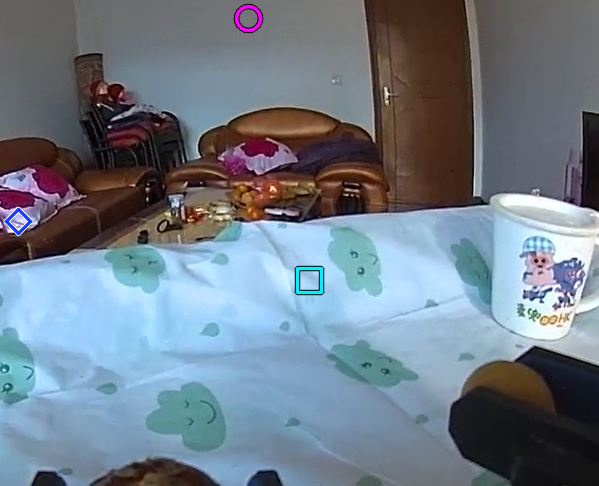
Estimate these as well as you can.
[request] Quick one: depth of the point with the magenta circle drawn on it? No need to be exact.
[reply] around 4.2 m
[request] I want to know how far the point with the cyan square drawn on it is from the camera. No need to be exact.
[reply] around 0.4 m
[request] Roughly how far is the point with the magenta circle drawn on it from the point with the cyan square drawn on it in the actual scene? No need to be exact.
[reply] around 4.3 m
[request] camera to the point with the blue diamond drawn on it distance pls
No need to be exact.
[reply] around 2.3 m
